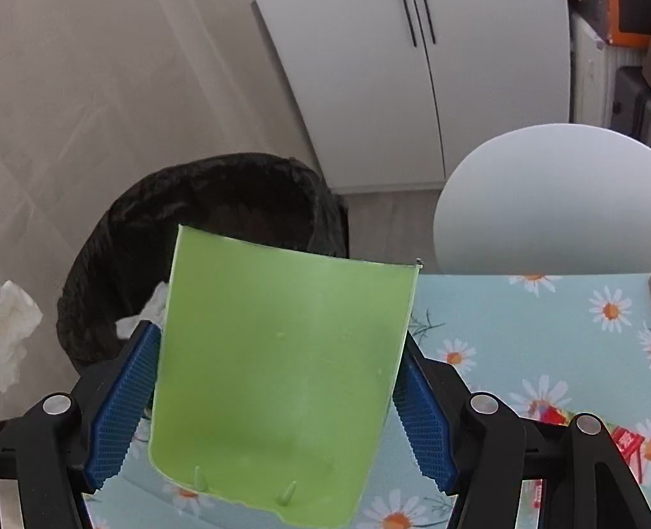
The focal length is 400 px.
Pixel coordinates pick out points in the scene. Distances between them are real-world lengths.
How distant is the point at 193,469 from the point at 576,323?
375mm

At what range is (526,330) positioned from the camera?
35.5 centimetres

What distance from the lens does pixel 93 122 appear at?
0.57 m

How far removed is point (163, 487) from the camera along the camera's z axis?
1.106 feet

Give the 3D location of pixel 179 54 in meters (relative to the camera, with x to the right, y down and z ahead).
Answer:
(-0.320, -0.475, 0.762)

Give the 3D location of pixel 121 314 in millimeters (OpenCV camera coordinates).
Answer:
(-199, 53, 353)

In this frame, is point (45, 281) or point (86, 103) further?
point (86, 103)

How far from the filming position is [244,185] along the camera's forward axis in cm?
37.4

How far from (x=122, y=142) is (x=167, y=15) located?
338mm

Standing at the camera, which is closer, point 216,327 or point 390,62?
point 216,327

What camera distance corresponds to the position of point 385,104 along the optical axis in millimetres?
1282

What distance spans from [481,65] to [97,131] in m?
1.11

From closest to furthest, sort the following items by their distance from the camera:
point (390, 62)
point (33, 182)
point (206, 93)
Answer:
1. point (33, 182)
2. point (206, 93)
3. point (390, 62)

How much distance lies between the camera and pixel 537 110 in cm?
113.9

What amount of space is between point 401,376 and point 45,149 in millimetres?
627

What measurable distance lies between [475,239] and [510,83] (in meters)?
0.91

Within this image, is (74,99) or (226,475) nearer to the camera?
(226,475)

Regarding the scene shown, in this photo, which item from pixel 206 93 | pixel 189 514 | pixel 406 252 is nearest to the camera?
pixel 189 514

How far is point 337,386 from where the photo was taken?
0.353 ft

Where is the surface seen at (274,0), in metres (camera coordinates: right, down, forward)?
(-0.137, -0.832, 1.046)

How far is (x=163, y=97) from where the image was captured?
72.6 centimetres

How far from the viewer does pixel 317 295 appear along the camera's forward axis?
110mm

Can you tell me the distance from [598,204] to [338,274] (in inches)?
18.29
